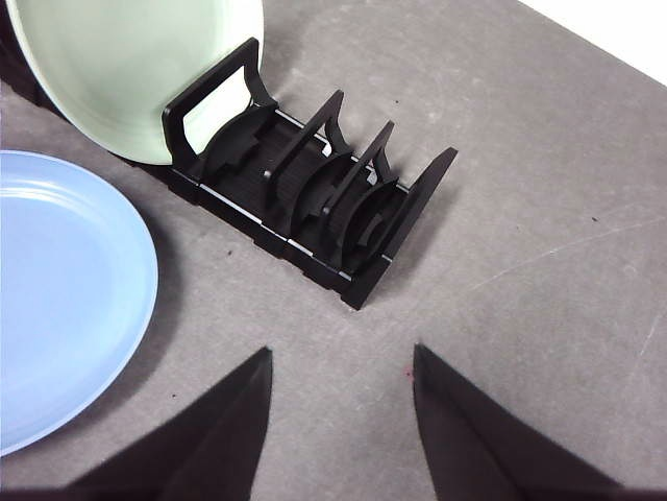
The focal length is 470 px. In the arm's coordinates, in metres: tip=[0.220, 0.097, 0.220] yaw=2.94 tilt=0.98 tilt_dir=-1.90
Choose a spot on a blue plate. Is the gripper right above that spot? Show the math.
Blue plate: at (79, 261)
Spot straight below the gripper: (279, 479)
Offset right in the picture: about -0.143 m
Offset up in the picture: about 0.122 m
Picture right, in the arm's axes = (cos(yaw), sin(yaw)) = (cos(2.94), sin(2.94)) = (-0.980, 0.200)
Picture up, in the arm's axes = (-sin(yaw), cos(yaw)) = (-0.200, -0.980)
Move = offset right * picture right + offset up * picture up = -0.143 * (-0.980, 0.200) + 0.122 * (-0.200, -0.980) = (0.116, -0.148) m
New position = tip + move = (0.220, 0.097) + (0.116, -0.148) = (0.336, -0.051) m
Distance to move = sqrt(0.116^2 + (-0.148)^2) = 0.188 m
Lined up (within 0.02 m)? 0.188 >= 0.02, so no
